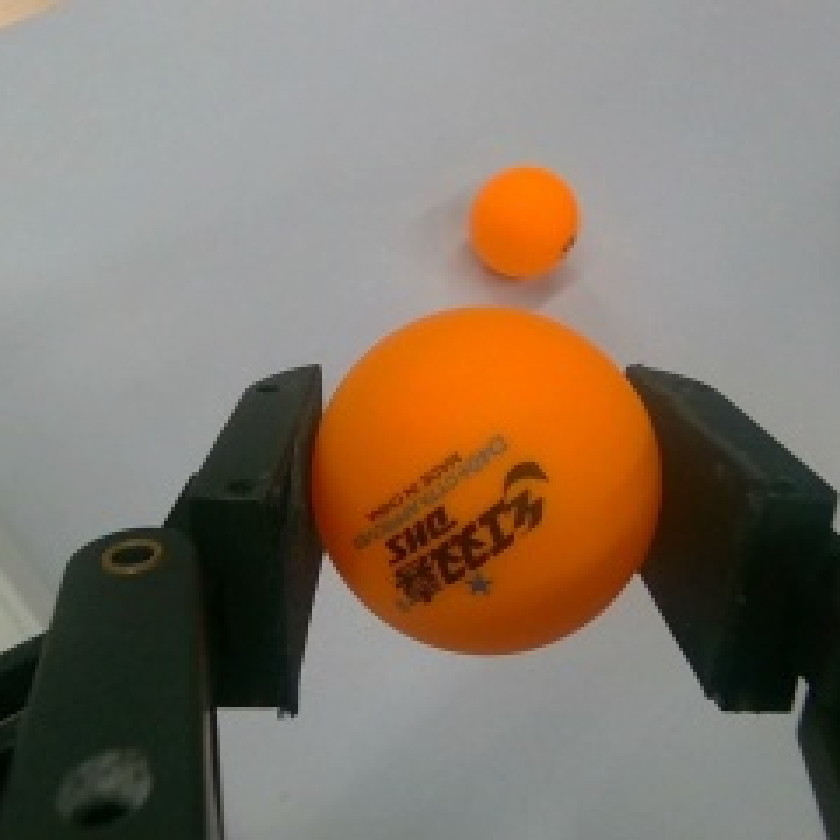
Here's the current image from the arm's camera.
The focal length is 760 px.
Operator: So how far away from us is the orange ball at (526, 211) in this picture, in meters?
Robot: Approximately 0.27 meters.
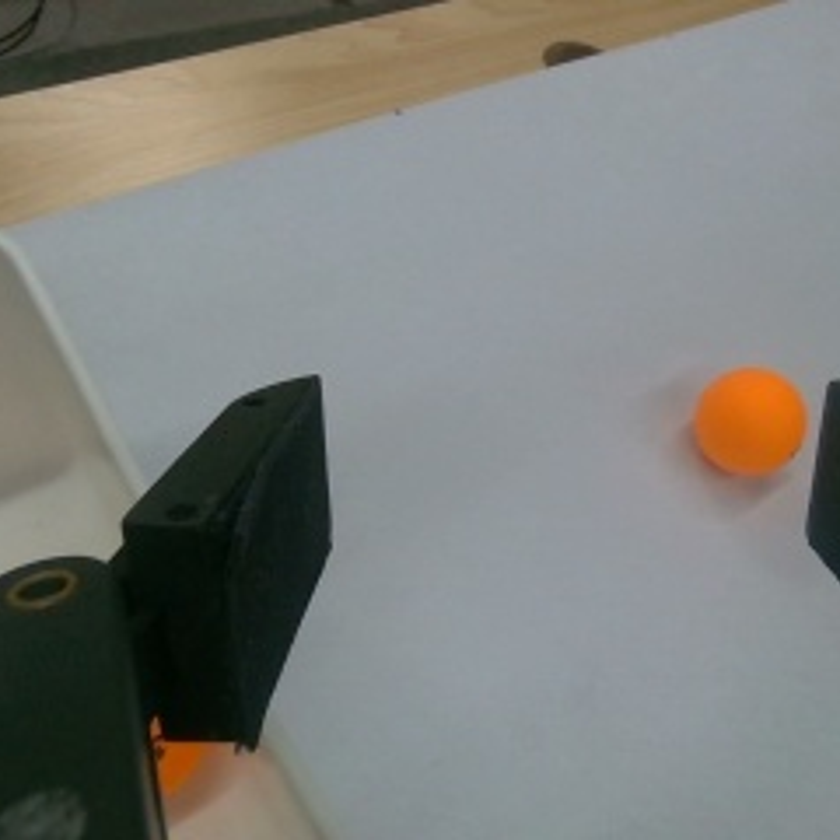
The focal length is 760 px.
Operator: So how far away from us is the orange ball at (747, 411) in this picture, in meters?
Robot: Approximately 0.27 meters.
